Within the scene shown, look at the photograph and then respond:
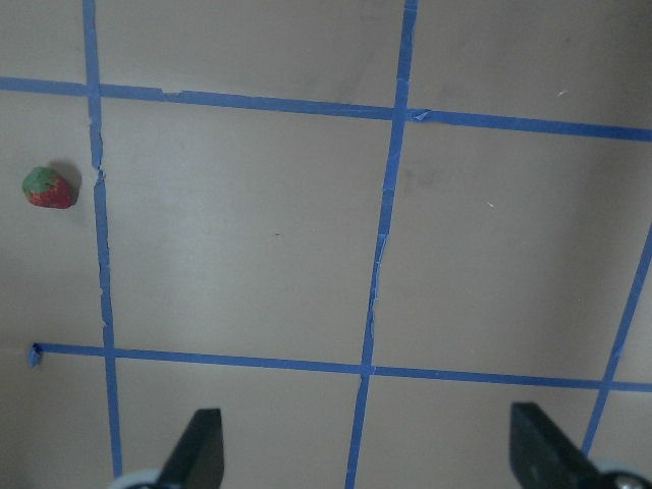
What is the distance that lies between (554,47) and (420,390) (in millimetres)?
320

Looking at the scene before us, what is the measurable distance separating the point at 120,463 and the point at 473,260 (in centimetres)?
40.6

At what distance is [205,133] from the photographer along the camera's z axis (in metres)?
0.382

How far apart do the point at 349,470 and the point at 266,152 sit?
0.333 metres

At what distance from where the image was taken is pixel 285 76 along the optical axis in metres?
0.369

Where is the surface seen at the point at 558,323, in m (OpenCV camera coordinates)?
(0.214, 0.072, 0.437)

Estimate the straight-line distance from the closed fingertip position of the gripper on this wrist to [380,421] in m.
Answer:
0.333

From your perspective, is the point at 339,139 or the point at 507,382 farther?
the point at 507,382

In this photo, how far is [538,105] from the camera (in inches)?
14.82

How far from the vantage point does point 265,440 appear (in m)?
0.477

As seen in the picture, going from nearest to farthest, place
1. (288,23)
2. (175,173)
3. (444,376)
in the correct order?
1. (288,23)
2. (175,173)
3. (444,376)

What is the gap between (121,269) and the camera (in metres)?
0.418

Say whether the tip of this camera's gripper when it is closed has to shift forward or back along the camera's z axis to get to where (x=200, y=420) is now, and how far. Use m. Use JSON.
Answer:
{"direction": "back", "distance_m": 0.024}

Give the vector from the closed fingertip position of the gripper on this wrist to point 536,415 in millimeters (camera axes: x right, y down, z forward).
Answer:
(47, -10, -26)

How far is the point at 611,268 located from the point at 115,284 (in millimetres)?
443

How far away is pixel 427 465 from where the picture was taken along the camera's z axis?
48.7 centimetres

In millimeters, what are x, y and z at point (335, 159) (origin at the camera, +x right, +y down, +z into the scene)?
(7, -71, 389)

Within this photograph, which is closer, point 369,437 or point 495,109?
point 495,109

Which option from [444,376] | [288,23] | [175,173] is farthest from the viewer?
[444,376]

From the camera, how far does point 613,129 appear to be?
382mm

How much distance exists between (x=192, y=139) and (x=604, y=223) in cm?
35.6

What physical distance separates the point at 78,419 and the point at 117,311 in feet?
0.429

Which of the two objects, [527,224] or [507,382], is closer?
[527,224]

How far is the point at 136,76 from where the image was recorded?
14.48 inches

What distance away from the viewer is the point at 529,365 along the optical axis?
1.480ft

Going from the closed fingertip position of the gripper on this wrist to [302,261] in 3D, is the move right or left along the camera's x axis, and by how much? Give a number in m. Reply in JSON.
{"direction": "left", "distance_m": 0.035}

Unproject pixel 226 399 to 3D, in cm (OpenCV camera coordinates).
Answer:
(-9.8, 15.0, 46.1)
